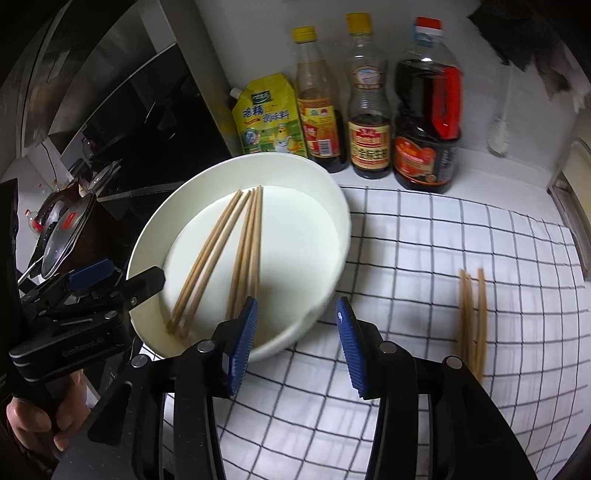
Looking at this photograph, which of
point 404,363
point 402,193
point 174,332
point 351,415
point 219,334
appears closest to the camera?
point 404,363

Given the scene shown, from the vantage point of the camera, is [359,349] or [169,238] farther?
[169,238]

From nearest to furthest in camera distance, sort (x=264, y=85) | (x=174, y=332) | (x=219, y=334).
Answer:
1. (x=219, y=334)
2. (x=174, y=332)
3. (x=264, y=85)

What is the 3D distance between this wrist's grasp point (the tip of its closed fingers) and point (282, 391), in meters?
0.133

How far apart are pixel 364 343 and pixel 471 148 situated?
0.418 m

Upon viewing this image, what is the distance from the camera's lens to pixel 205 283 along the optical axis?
270 millimetres

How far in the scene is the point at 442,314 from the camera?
20.8 centimetres

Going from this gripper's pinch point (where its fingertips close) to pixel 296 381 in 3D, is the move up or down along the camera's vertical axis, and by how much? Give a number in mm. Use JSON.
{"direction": "down", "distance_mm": 97}

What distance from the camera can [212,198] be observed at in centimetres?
35.2

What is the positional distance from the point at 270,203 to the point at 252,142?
0.514 feet

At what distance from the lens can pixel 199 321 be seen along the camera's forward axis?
0.800 ft

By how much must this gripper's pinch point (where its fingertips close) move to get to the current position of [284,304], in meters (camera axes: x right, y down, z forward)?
(-0.014, 0.019, 0.107)

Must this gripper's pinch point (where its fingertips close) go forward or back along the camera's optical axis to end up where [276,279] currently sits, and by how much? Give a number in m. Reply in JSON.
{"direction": "forward", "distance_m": 0.126}

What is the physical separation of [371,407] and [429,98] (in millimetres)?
347

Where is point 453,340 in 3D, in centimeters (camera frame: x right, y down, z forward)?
(16.8, 9.5, 18.9)

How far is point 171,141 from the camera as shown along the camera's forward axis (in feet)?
1.211

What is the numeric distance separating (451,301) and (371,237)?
0.425ft

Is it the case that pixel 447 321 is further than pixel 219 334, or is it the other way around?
pixel 447 321

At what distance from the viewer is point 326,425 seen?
176mm

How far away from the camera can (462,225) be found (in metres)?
0.246

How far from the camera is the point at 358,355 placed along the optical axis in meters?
0.076

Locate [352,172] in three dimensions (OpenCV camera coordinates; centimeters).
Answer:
(9.4, -13.5, 36.2)

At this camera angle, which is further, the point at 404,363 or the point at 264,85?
the point at 264,85

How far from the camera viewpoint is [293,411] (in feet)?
0.624

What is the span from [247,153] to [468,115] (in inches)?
16.45

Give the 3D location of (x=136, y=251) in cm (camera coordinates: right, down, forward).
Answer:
(-22.8, -0.1, 26.4)
